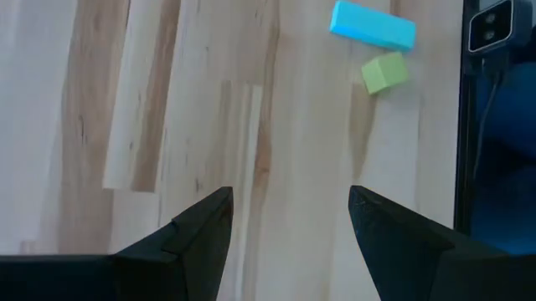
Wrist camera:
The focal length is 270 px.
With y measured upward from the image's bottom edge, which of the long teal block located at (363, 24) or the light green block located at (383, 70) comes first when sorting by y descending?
The long teal block

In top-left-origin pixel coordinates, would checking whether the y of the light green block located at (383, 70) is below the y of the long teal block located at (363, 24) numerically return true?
No

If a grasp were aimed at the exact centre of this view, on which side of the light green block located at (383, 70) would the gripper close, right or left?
Left

